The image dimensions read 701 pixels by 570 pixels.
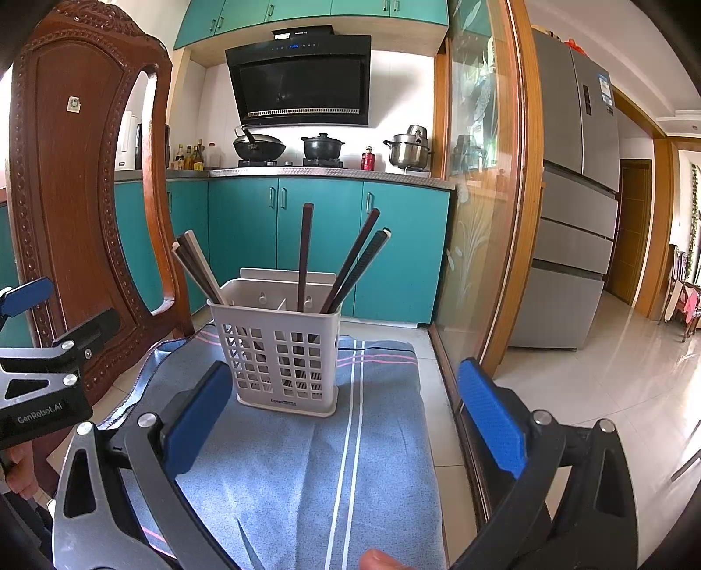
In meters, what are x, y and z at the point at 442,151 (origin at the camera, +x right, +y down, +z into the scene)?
(0.590, -0.833, 1.455)

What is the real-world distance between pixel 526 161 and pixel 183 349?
88.6 centimetres

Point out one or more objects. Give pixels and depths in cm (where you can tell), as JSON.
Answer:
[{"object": "white slotted utensil basket", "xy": [285, 350], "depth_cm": 28.1}, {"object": "blue striped cloth", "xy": [316, 460], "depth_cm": 24.3}, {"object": "grey fridge", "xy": [574, 197]}]

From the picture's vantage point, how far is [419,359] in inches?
47.32

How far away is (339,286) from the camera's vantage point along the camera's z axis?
238 mm

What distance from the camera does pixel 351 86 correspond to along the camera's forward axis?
51.97 inches

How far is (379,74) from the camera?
1.430 meters

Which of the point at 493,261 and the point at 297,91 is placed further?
the point at 297,91

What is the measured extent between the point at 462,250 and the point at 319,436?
101.4 centimetres

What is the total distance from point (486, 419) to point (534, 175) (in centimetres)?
98.6

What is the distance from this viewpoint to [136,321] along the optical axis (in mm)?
291

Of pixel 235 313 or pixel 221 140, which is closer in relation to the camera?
pixel 235 313

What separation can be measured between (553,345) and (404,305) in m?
0.959

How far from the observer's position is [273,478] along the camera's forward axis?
0.217 meters

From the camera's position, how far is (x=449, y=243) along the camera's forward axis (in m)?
1.272

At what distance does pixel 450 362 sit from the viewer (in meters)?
1.054

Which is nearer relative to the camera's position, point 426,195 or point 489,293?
point 489,293

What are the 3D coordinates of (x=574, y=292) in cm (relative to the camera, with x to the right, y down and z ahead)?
(124.8, 3.8, 109.0)
